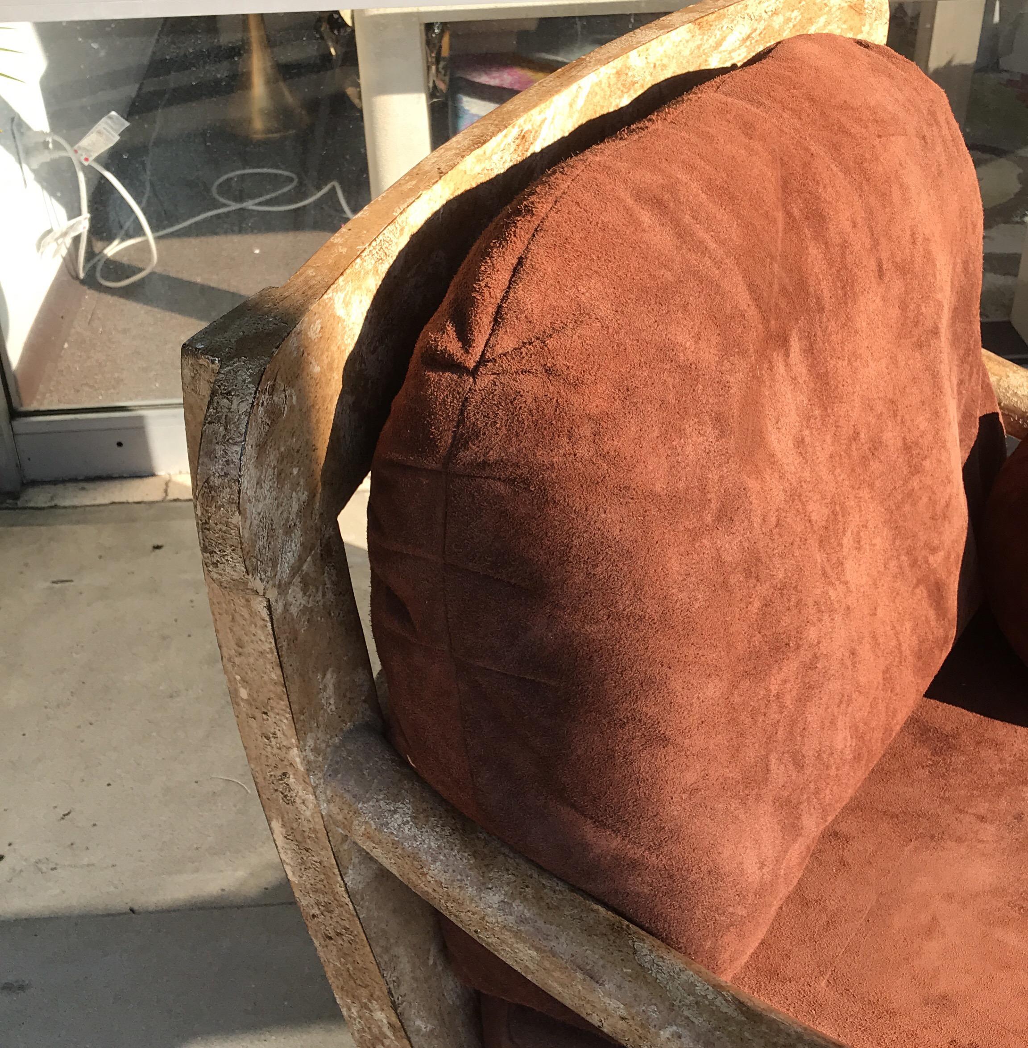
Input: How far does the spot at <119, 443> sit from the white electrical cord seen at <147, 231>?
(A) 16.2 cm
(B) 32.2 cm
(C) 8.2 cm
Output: (B)
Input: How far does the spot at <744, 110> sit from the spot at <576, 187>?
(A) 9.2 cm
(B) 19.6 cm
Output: (B)
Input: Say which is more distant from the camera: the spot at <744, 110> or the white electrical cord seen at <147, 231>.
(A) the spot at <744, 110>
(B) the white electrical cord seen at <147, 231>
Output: (B)
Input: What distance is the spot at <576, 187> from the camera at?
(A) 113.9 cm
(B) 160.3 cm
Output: (A)
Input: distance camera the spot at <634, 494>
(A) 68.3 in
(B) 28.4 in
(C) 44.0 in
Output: (C)
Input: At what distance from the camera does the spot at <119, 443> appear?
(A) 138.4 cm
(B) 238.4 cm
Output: (B)
